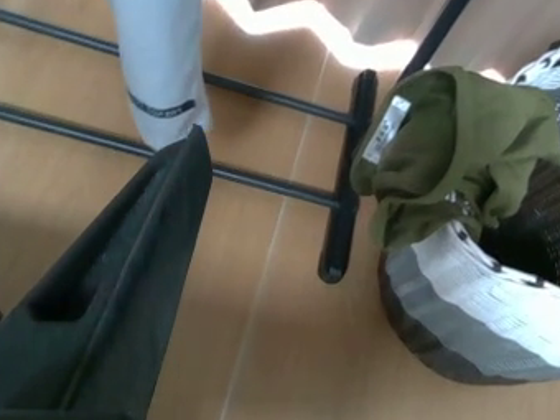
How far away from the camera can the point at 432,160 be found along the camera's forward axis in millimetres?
368

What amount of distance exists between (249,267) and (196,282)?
0.221 ft

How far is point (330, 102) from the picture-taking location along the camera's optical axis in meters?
0.802

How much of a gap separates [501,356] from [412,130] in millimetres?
276

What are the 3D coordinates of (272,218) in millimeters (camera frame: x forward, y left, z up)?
(736, 7, -11)

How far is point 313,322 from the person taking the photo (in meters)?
0.710

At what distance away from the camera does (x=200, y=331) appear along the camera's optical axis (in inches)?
26.77

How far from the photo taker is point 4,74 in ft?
2.370

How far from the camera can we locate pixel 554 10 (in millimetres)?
701

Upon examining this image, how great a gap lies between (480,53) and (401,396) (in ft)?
1.780

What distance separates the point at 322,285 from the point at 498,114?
41.5 cm

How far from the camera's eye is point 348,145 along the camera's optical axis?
0.776m

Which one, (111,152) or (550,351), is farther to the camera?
(111,152)

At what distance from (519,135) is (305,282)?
406mm

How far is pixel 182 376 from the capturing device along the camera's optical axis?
2.166ft

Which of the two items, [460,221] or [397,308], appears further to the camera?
[397,308]

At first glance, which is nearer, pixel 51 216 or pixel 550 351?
pixel 550 351

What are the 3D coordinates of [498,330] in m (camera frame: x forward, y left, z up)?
(0.466, -0.199, -0.110)

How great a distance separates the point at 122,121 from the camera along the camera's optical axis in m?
0.741

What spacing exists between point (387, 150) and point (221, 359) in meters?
0.385

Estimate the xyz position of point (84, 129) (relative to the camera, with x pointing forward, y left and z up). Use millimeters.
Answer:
(718, 243, 104)
